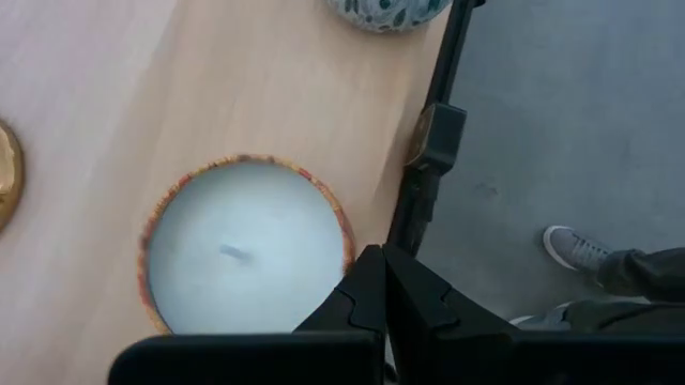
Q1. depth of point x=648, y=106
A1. 123.6 centimetres

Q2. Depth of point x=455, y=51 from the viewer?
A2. 31.7 centimetres

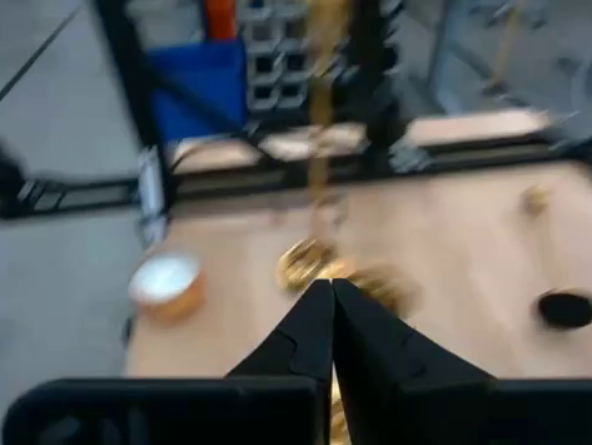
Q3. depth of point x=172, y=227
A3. 63.9 centimetres

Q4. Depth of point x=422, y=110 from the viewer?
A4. 256.0 centimetres

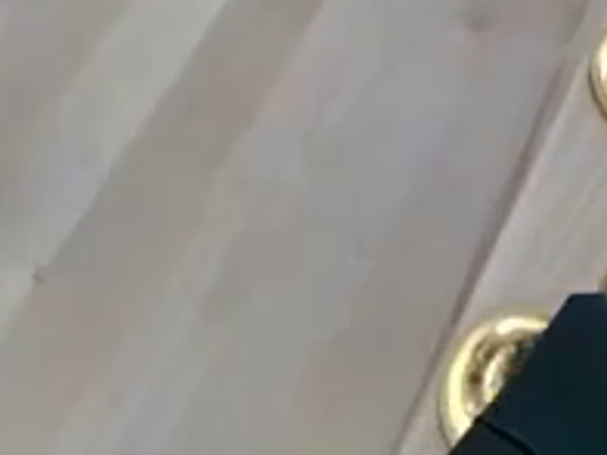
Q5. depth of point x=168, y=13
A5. 57.8 centimetres

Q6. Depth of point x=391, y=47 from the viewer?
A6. 56.9 centimetres

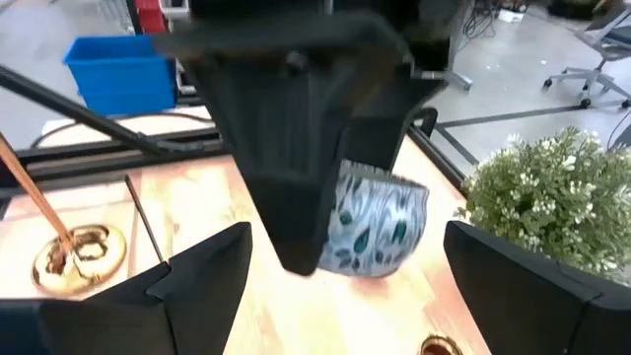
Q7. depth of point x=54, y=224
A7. 24.2 centimetres

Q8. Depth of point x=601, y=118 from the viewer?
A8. 260.1 centimetres

